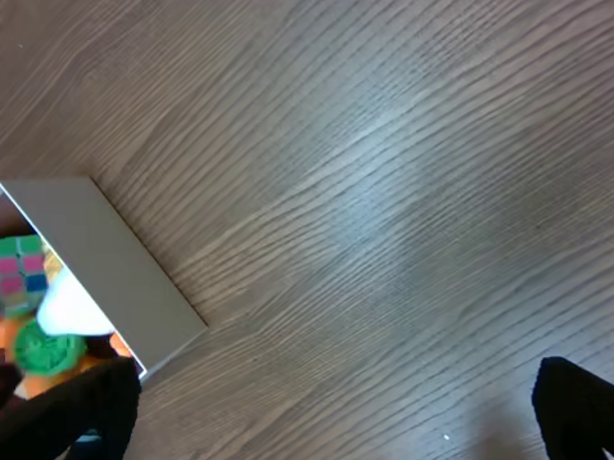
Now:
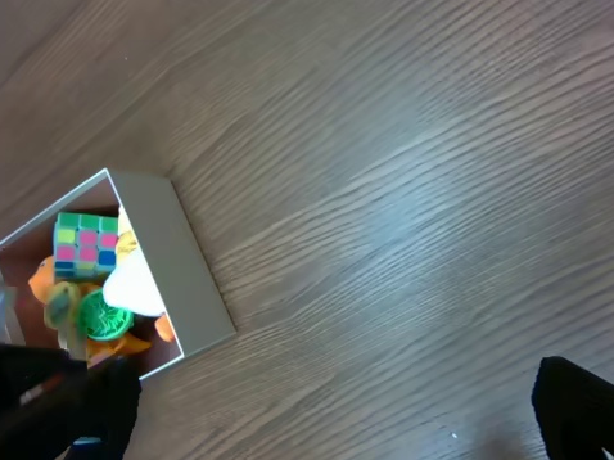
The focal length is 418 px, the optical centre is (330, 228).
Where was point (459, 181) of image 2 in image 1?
[431, 167]
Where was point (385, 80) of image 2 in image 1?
[335, 51]
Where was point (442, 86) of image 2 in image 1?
[403, 55]
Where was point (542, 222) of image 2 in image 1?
[527, 207]
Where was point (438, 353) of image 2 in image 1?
[423, 356]
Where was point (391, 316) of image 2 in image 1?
[368, 321]
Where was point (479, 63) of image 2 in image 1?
[444, 23]
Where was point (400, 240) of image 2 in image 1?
[370, 239]
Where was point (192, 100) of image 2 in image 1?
[110, 93]
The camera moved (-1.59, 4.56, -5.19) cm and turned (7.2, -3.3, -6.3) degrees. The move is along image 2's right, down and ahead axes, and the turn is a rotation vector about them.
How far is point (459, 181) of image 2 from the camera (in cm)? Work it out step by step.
In image 1: (431, 167)
Lens distortion: small
With the camera's turn undone = (431, 167) rotated by (-7.2, 3.3, 6.3) degrees = (459, 232)
Shift in y = 232 - 181 = 51 px
Pixels from centre = 232 - 228 = 4 px
Depth = (focal length * move down - pixels from centre * move ahead) / shift = (418 * 4.56 - 4 * (-5.19)) / 51 = (1906.08 - (-20.76)) / 51 = 1926.84 / 51 = 37.8 cm
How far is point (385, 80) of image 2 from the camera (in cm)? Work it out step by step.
In image 1: (335, 51)
Lens distortion: small
With the camera's turn undone = (335, 51) rotated by (-7.2, 3.3, 6.3) degrees = (374, 112)
Shift in y = 112 - 80 = 32 px
Pixels from centre = 112 - 228 = -116 px
Depth = (focal length * move down - pixels from centre * move ahead) / shift = (418 * 4.56 - (-116) * (-5.19)) / 32 = (1906.08 - 602.04) / 32 = 1304.04 / 32 = 40.8 cm
